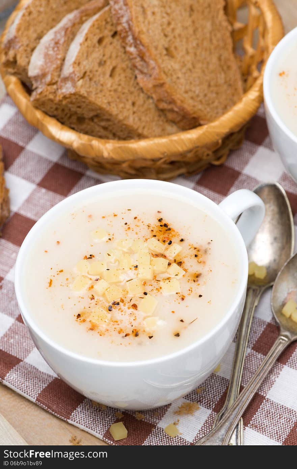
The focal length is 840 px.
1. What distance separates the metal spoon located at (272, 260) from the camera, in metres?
0.491 metres.
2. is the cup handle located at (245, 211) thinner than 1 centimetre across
No.
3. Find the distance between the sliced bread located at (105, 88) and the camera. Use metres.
0.535 metres.
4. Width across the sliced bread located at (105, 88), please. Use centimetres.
7.6 centimetres.
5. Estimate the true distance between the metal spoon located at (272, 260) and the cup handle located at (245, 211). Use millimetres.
52 millimetres.
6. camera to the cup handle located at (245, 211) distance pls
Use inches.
17.8 inches.
